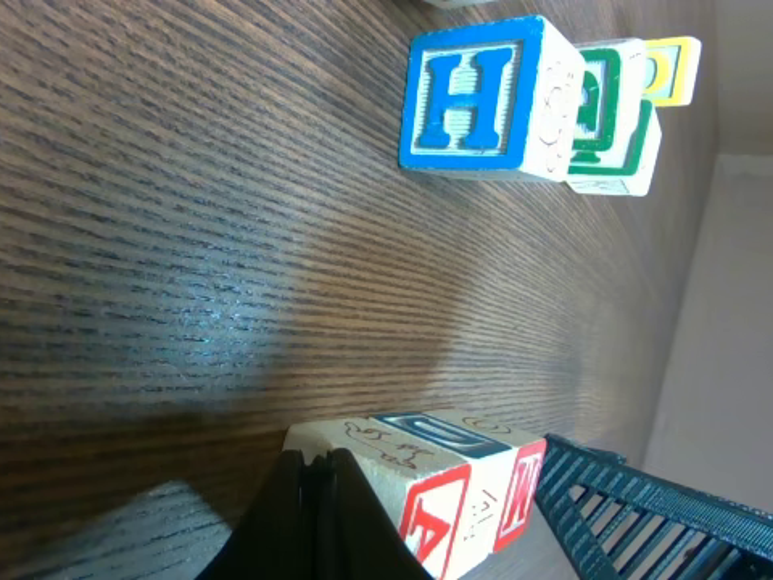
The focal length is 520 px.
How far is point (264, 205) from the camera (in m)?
0.094
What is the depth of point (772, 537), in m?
0.134
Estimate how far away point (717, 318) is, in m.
0.708
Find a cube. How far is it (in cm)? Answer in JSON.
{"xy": [495, 74], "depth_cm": 10.6}
